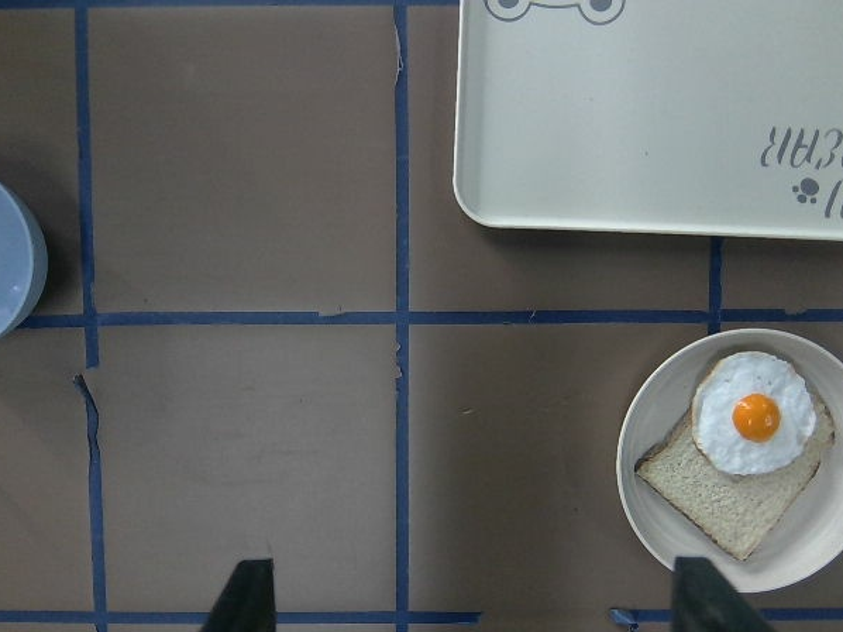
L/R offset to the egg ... Right: 23.2 cm.
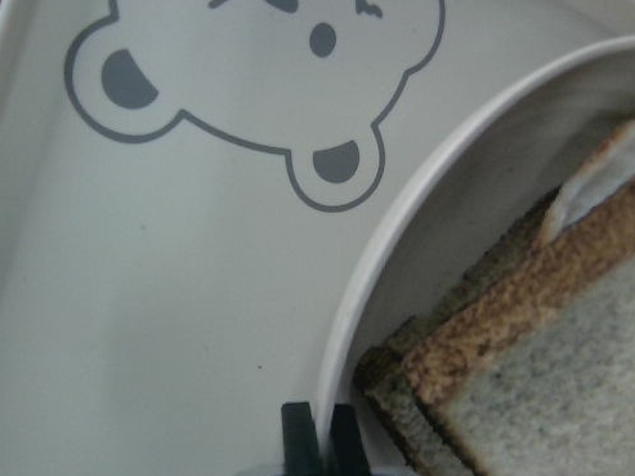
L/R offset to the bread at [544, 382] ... Right: 6.2 cm.
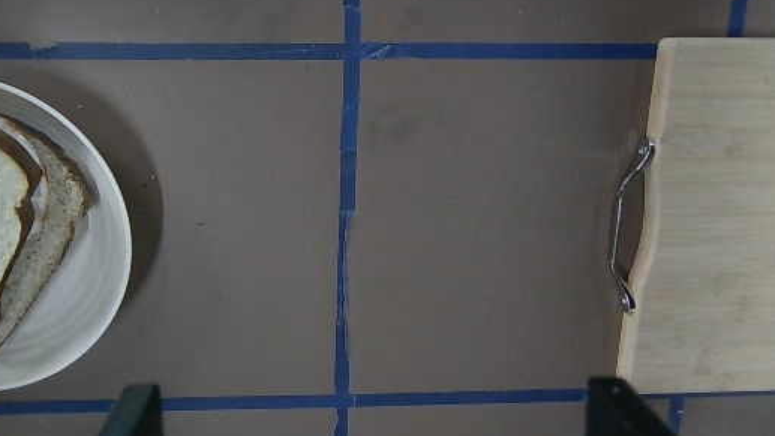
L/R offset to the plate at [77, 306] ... Left: 16.5 cm.
